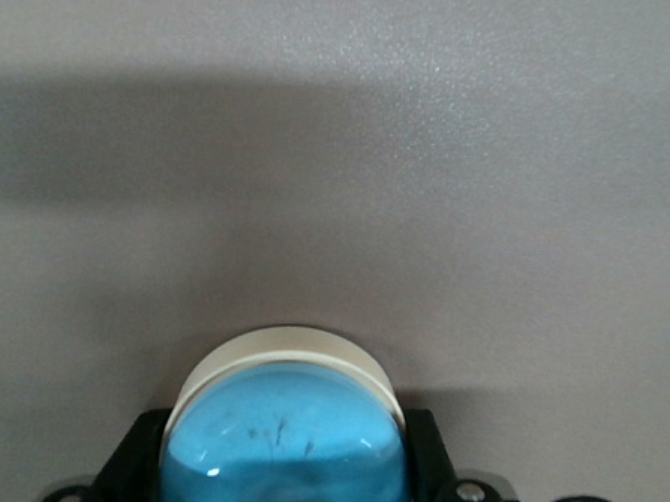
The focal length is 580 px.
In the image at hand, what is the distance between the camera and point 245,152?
0.14 m

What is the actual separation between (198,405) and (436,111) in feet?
0.29

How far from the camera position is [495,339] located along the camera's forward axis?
0.15m

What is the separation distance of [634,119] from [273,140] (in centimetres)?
9.1

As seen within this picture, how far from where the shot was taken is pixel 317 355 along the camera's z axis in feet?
0.44

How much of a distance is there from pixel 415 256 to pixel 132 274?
0.234 feet

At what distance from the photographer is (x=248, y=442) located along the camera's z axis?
0.12 m

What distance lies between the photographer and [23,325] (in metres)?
0.14

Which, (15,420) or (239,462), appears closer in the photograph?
(239,462)

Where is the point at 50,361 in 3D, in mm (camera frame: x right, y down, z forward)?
(-73, 28, 147)

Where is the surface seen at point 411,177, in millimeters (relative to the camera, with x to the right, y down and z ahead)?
(19, -18, 144)

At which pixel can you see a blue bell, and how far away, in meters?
[284, 463], 0.119 meters

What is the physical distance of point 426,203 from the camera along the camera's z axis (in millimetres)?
146

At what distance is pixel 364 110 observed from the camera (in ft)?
0.46

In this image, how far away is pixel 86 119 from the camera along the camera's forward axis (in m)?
0.13

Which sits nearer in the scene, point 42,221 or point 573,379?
point 42,221

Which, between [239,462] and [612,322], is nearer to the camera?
[239,462]
